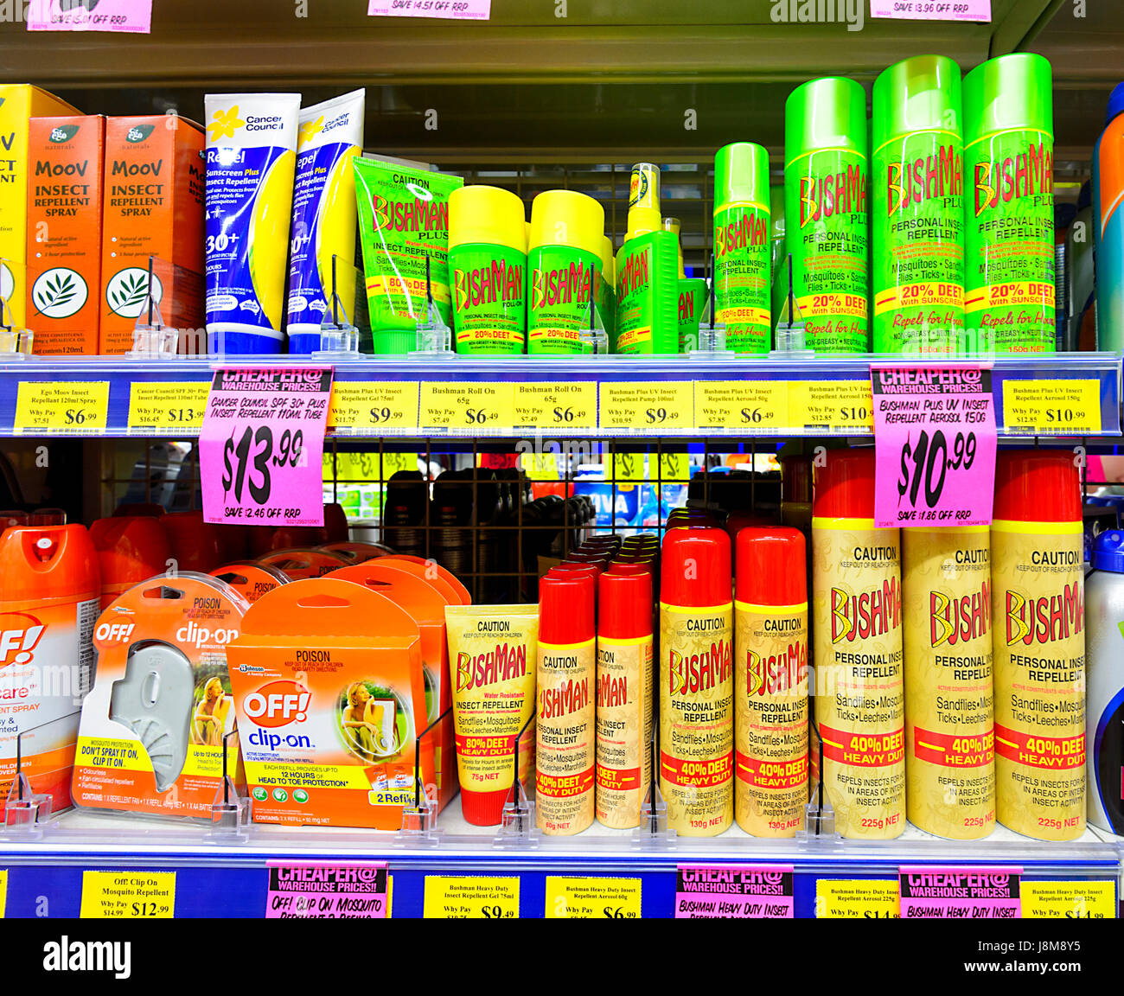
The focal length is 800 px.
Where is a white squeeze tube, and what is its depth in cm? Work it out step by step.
Location: (324, 216)
Edge pixels: (310, 351), (335, 97)
Size in pixels = √((335 − 310)² + (351 − 97)²) = 255 px
True size ≈ 15.3 cm
Depth = focal length × true size ÷ size in pixels = 800 × 15.3 ÷ 255 = 48.0 cm
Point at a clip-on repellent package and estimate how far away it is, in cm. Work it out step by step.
Location: (329, 706)
Edge pixels: (314, 577), (345, 826)
Size in pixels = √((345 − 314)² + (826 − 577)²) = 251 px
True size ≈ 13.8 cm
Depth = focal length × true size ÷ size in pixels = 800 × 13.8 ÷ 251 = 44.0 cm
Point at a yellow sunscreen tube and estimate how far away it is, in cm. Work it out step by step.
Location: (493, 701)
Edge pixels: (488, 826), (494, 605)
Size in pixels = √((494 − 488)² + (826 − 605)²) = 221 px
True size ≈ 12.2 cm
Depth = focal length × true size ÷ size in pixels = 800 × 12.2 ÷ 221 = 44.2 cm
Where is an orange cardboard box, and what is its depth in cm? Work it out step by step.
Location: (63, 234)
Edge pixels: (63, 355), (66, 117)
Size in pixels = √((66 − 63)² + (355 − 117)²) = 238 px
True size ≈ 14.5 cm
Depth = focal length × true size ÷ size in pixels = 800 × 14.5 ÷ 238 = 48.7 cm
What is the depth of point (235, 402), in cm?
43.6
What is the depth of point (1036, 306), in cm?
43.2
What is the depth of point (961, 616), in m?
0.430
